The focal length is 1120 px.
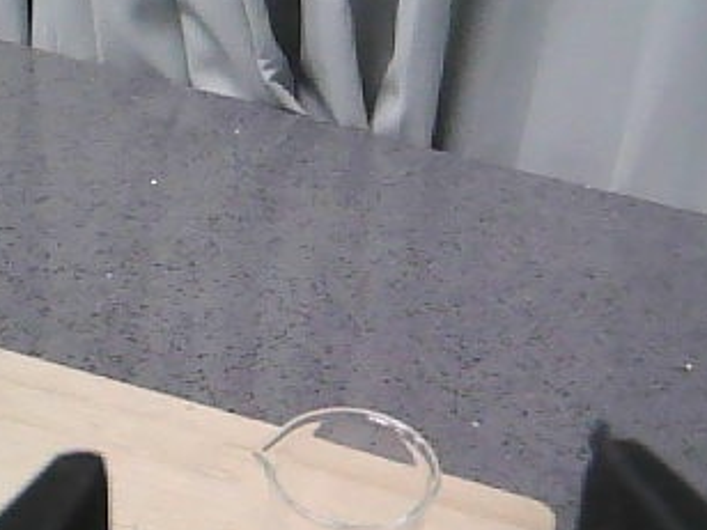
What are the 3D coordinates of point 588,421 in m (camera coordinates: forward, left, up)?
(0.473, -0.098, -0.065)

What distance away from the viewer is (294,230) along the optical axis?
585mm

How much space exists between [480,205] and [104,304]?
0.758 ft

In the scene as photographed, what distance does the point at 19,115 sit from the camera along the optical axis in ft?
2.19

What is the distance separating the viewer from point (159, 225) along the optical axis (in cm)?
57.3

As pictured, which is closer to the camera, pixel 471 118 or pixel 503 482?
pixel 503 482

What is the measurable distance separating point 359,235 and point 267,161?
0.09m

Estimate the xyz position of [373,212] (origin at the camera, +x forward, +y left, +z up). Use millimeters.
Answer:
(613, -11, 29)

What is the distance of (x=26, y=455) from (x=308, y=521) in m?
0.14

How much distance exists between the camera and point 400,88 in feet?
2.23

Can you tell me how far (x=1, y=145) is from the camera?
0.63 metres

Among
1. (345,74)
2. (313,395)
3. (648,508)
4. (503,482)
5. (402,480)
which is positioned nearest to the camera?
(648,508)

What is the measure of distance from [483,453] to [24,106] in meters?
0.38

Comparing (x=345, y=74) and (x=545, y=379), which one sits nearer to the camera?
(x=545, y=379)

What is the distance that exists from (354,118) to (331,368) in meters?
0.26

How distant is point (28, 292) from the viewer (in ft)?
1.66

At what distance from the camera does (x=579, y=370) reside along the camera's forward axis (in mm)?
504

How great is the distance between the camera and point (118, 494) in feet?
1.23

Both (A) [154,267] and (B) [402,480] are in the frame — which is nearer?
(B) [402,480]

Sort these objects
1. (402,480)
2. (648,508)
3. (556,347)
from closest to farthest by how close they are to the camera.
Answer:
(648,508) < (402,480) < (556,347)

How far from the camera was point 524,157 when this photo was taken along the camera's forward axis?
27.95 inches

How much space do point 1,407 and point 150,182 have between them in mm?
226

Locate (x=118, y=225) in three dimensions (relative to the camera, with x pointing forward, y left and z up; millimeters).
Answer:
(568, 119, 20)
